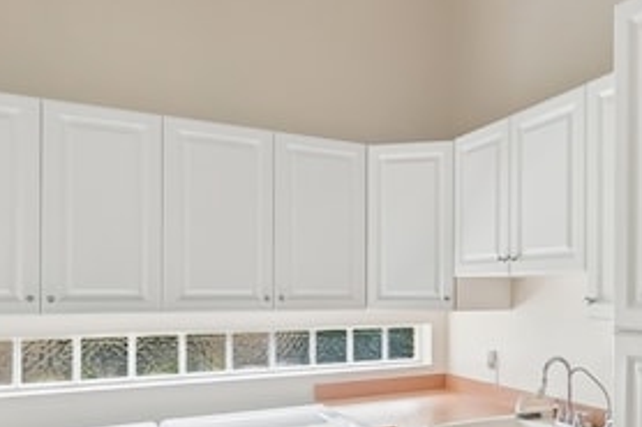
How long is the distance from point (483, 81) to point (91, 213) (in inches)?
69.5

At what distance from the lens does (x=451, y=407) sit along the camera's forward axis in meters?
2.61

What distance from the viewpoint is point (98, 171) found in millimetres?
2377

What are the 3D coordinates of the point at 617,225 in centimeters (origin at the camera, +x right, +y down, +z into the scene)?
(66, 2, 126)

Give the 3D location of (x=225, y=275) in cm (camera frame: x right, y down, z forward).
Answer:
(-33, 25, 247)

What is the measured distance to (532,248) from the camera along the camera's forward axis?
2.00 meters

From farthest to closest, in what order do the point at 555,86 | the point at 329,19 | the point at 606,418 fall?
1. the point at 329,19
2. the point at 555,86
3. the point at 606,418

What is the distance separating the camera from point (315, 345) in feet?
9.54

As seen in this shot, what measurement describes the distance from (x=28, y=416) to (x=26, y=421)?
17mm

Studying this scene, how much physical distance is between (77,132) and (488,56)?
5.72 ft

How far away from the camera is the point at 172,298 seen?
240 cm

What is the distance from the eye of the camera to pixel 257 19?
9.78 feet

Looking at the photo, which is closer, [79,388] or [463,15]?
[79,388]

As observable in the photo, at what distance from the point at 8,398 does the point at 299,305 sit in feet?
3.46

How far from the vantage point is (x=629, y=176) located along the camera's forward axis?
1.24m

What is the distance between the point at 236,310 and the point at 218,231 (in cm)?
30

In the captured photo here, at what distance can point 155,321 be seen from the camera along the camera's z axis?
2.70 m

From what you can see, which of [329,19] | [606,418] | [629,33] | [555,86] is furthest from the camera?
[329,19]

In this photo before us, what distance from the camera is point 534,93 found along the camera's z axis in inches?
100

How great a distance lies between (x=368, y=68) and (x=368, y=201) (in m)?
0.77

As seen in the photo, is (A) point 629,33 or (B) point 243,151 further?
(B) point 243,151

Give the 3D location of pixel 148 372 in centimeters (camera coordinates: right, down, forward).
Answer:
(-67, 66, 268)

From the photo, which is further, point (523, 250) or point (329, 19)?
point (329, 19)
